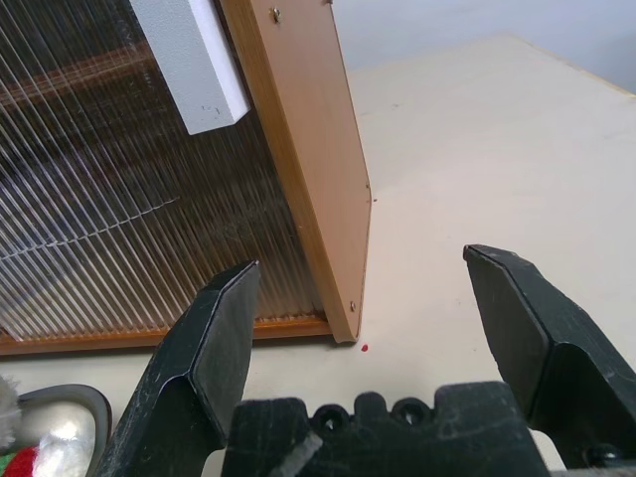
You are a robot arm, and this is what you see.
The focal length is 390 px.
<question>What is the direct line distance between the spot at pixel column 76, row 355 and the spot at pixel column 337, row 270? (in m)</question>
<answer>0.179</answer>
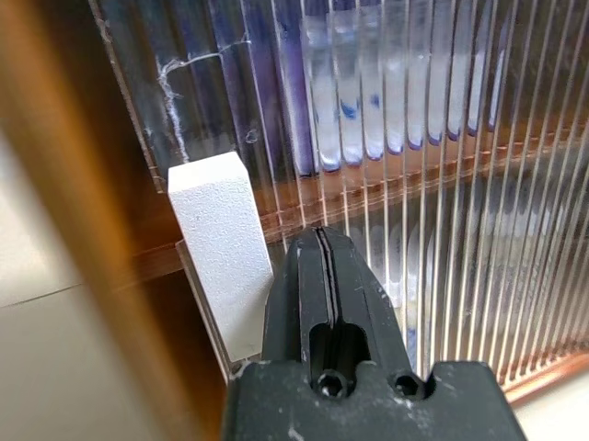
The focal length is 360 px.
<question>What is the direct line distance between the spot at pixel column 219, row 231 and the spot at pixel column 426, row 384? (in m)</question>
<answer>0.057</answer>
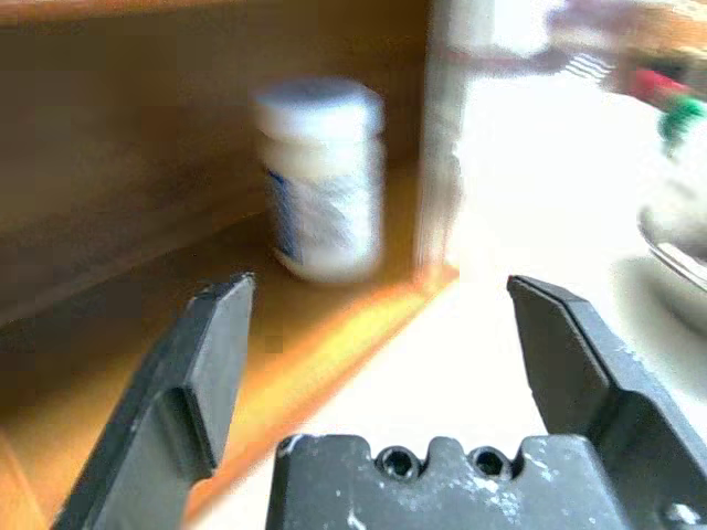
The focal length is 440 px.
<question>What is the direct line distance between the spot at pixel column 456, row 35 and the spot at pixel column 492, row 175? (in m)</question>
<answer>0.087</answer>
